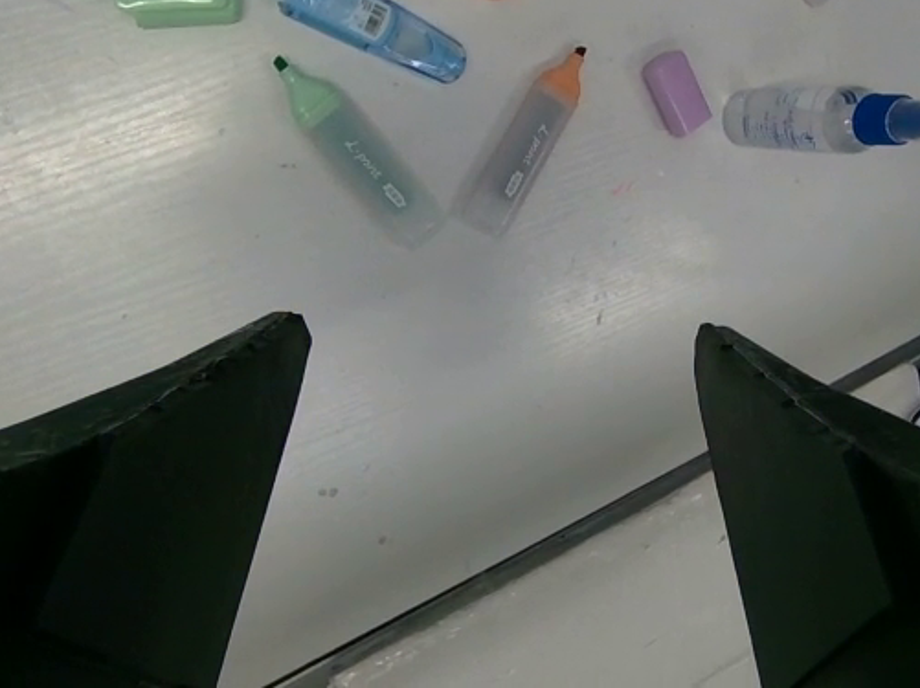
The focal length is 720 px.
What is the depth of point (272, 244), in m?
0.325
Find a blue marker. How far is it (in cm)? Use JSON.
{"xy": [327, 0], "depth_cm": 30.4}
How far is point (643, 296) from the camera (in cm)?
39.9
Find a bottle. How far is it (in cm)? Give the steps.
Position in the image: (779, 118)
Edges: (844, 87), (844, 153)
Apparent size = 153 - 87 = 66 px
Physical size ~ 3.0 cm
Distance from the camera = focal length * physical size / apparent size = 720 * 3.0 / 66 = 32.7 cm
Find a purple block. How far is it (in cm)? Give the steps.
Position in the image: (669, 77)
Edges: (659, 55), (694, 130)
Apparent size = sqrt((694 - 659)**2 + (130 - 55)**2) = 83 px
Physical size ~ 4.2 cm
Distance from the camera = focal length * physical size / apparent size = 720 * 4.2 / 83 = 36.4 cm
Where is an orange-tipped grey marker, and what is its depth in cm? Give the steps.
Position in the image: (515, 166)
Edges: (479, 228), (583, 46)
Apparent size = sqrt((583 - 479)**2 + (228 - 46)**2) = 210 px
Physical size ~ 10.3 cm
Distance from the camera = focal length * physical size / apparent size = 720 * 10.3 / 210 = 35.3 cm
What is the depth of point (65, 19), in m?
0.282
